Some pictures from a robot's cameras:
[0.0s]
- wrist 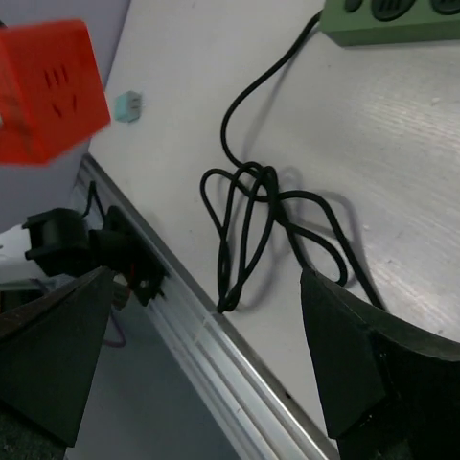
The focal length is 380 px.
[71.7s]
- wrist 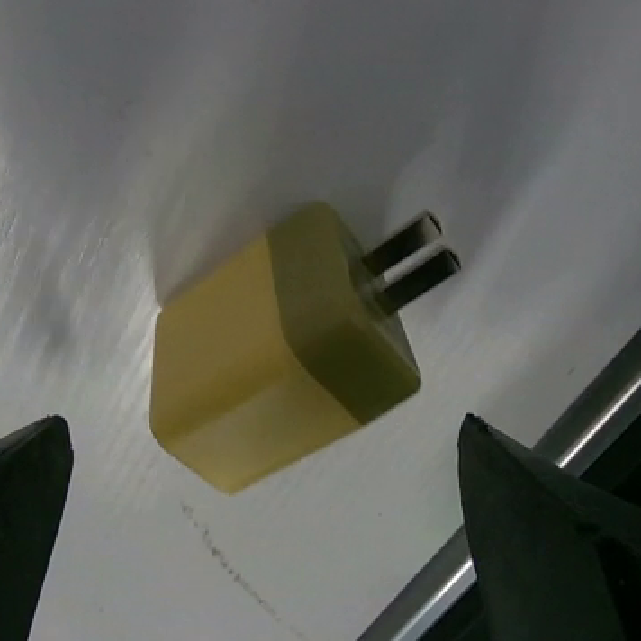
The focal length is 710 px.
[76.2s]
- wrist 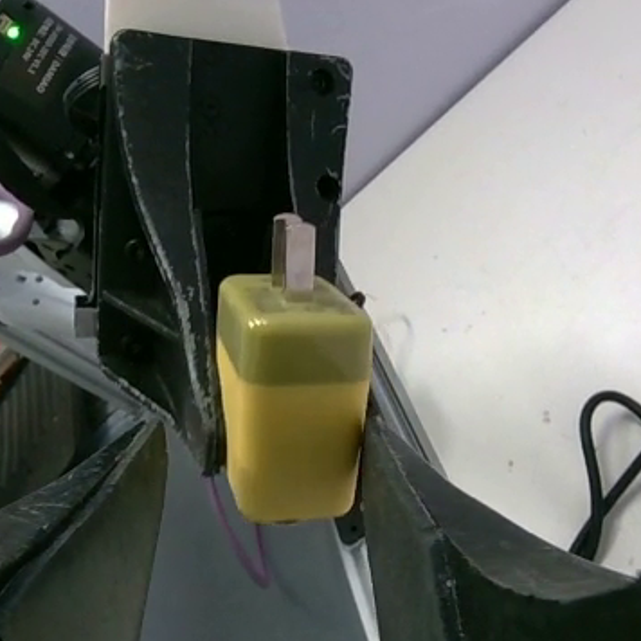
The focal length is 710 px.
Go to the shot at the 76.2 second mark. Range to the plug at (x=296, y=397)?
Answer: 140 millimeters
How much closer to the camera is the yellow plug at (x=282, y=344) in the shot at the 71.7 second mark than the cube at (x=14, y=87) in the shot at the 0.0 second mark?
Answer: 47 millimeters
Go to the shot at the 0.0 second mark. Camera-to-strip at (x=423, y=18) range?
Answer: 261 millimeters
